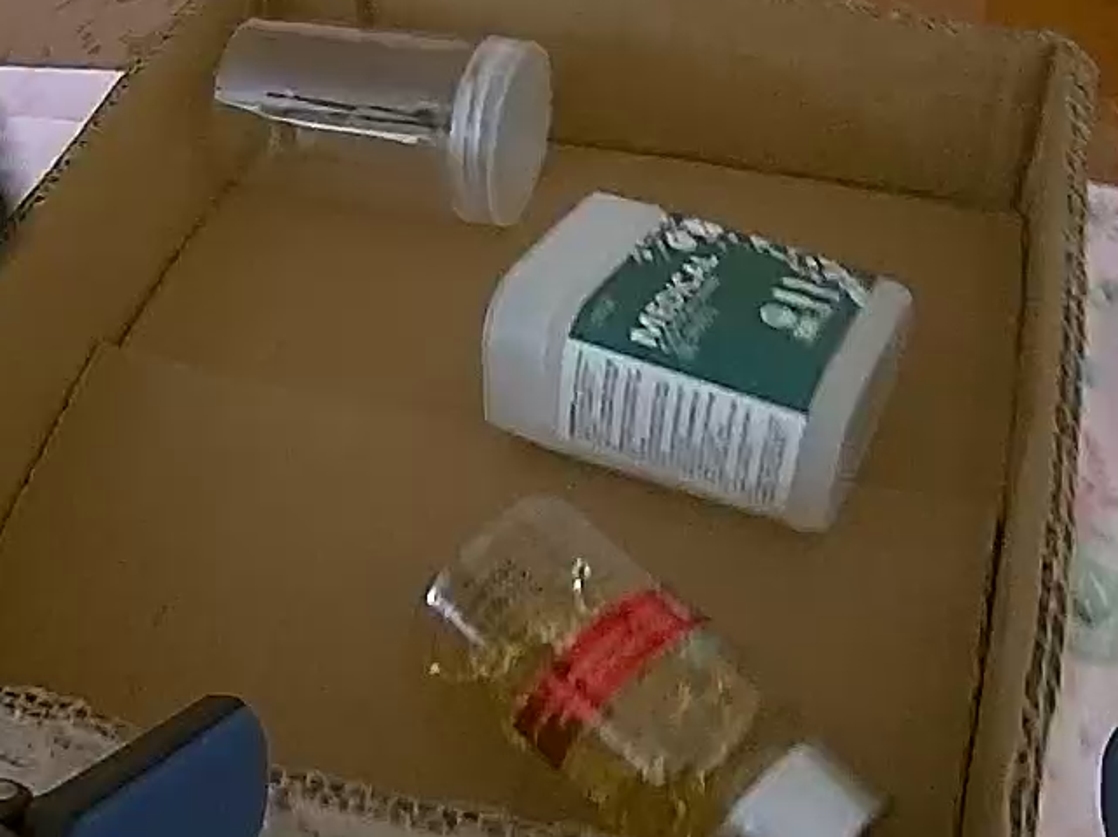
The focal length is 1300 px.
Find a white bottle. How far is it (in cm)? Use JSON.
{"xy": [700, 365], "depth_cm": 26.5}
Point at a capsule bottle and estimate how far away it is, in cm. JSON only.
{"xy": [637, 677], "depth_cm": 22.4}
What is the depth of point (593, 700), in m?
0.221
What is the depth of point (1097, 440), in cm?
33.0
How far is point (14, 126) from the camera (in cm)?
41.5
